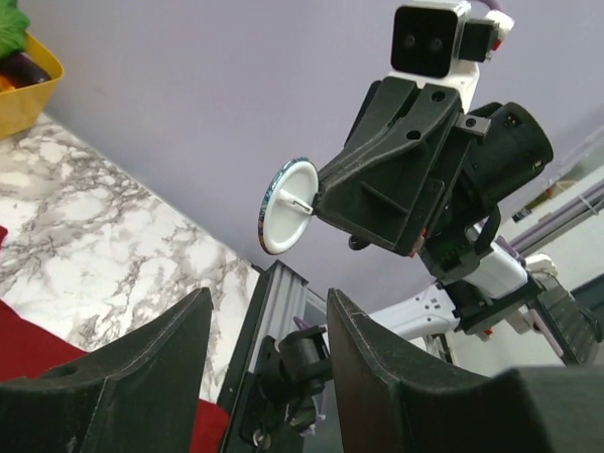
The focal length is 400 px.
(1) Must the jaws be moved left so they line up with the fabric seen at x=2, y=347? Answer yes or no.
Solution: yes
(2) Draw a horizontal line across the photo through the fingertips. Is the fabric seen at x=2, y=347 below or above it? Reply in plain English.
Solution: The fabric seen at x=2, y=347 appears below the fingertips in the photo.
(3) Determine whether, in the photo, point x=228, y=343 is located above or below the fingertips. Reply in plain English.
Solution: Point x=228, y=343 appears below the fingertips in the photo.
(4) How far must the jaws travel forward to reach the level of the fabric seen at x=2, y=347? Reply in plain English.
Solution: That'd be 0.113 m.
